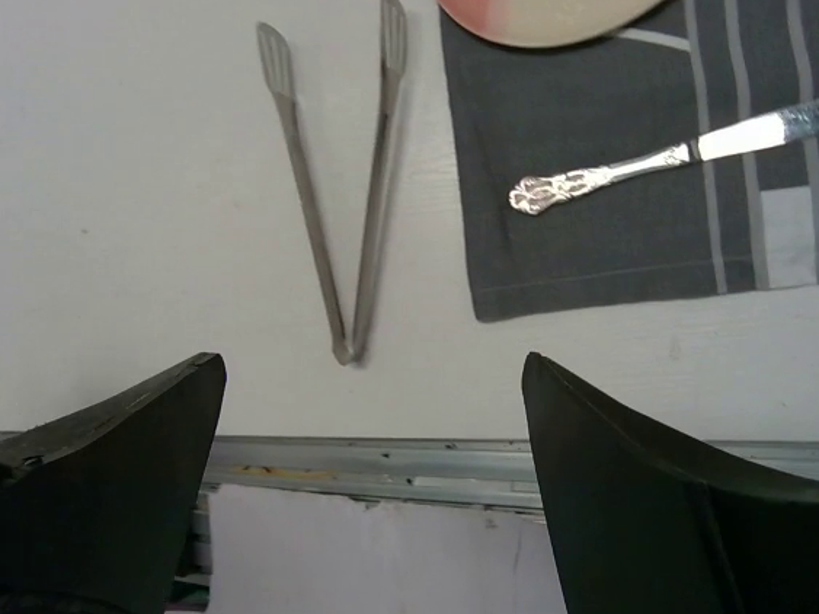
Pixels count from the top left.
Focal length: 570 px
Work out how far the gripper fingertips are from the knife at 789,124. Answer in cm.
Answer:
31.5 cm
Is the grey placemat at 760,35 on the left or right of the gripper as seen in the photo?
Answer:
Right
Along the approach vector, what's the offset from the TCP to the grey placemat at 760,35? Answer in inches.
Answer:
9.8 in
